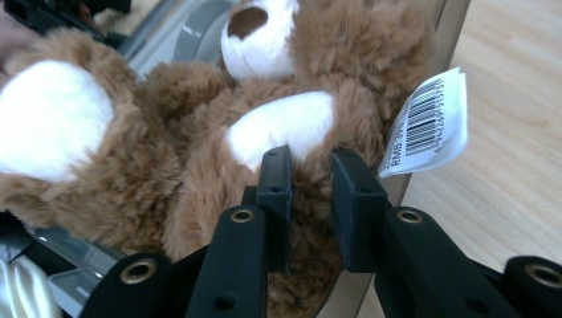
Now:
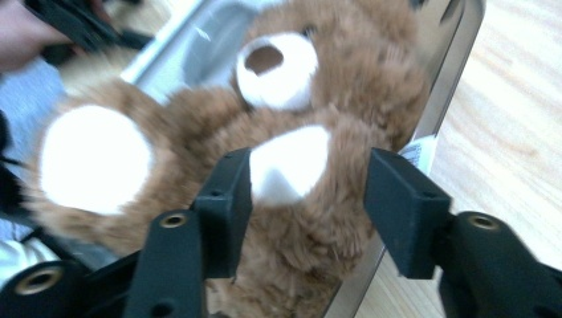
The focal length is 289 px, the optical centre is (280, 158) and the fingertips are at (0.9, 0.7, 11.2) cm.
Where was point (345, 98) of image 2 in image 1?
[327, 63]
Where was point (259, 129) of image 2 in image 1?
[240, 100]
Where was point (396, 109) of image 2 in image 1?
[395, 65]
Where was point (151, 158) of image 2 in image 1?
[109, 112]
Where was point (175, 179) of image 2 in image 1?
[138, 136]
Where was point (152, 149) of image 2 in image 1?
[111, 104]
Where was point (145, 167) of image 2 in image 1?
[100, 123]
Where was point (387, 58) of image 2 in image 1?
[376, 2]
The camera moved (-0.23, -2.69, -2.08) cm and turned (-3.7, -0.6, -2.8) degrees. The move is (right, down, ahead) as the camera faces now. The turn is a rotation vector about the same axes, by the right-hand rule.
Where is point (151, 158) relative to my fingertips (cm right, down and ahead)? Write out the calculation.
In image 1: (109, 112)
Lens distortion: small
Without the rotation = (109, 112) rotated by (3.7, 0.6, 2.8) degrees = (114, 85)
Parallax in y = 85 − 158 = -73 px
Pixels from centre = 85 − 158 = -73 px
Depth = (focal length × move down − pixels from centre × move ahead) ÷ parallax = (289 × (-2.69) − (-73) × (-2.08)) ÷ (-73) = (-777.41 − 151.84) ÷ (-73) = -929.25 ÷ (-73) = 12.7 cm
Right of the camera = (x − centre x) × depth ÷ focal length = (151 − 280) × 12.7 ÷ 289 = -5.7 cm
Down from the camera = (y − centre y) × depth ÷ focal length = (158 − 158) × 12.7 ÷ 289 = 0.0 cm
From the fingertips = (right, down, depth) − fingertips = (-5.7, 0.0, 12.7) − (0.9, 0.7, 11.2) = (-6.6, -0.7, 1.5) cm
Would the fingertips close on that exact spot? no
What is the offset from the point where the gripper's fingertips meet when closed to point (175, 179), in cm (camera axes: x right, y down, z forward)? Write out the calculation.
In image 1: (138, 136)
Lens distortion: small
Without the rotation = (138, 136) rotated by (3.7, 0.6, 2.8) degrees = (142, 110)
Parallax in y = 110 − 179 = -69 px
Pixels from centre = 110 − 158 = -48 px
Depth = (focal length × move down − pixels from centre × move ahead) ÷ parallax = (289 × (-2.69) − (-48) × (-2.08)) ÷ (-69) = (-777.41 − 99.84) ÷ (-69) = -877.25 ÷ (-69) = 12.7 cm
Right of the camera = (x − centre x) × depth ÷ focal length = (175 − 280) × 12.7 ÷ 289 = -4.6 cm
Down from the camera = (y − centre y) × depth ÷ focal length = (179 − 158) × 12.7 ÷ 289 = 0.9 cm
From the fingertips = (right, down, depth) − fingertips = (-4.6, 0.9, 12.7) − (0.9, 0.7, 11.2) = (-5.5, 0.2, 1.5) cm
Would the fingertips close on that exact spot? no
